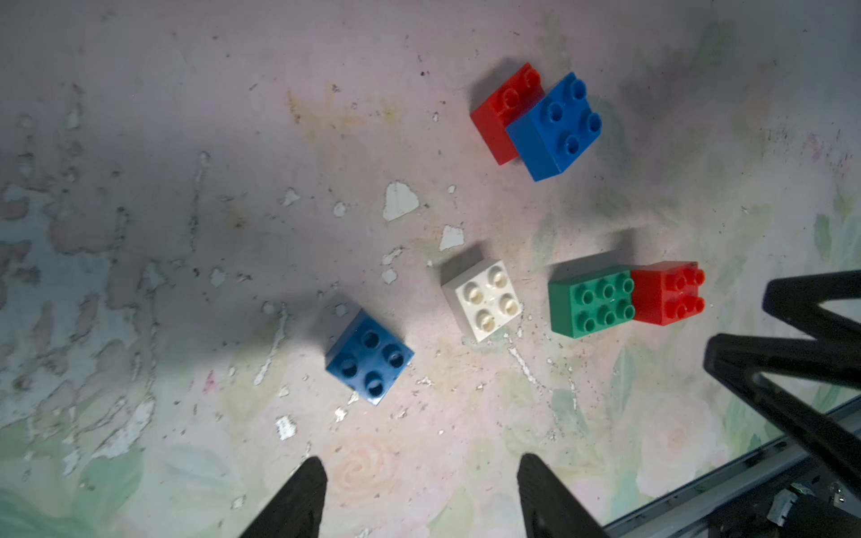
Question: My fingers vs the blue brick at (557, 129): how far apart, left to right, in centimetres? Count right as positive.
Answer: +6.4

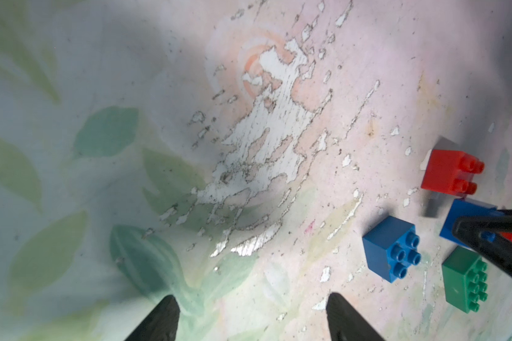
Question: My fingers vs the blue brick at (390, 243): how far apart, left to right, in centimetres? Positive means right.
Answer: +9.6

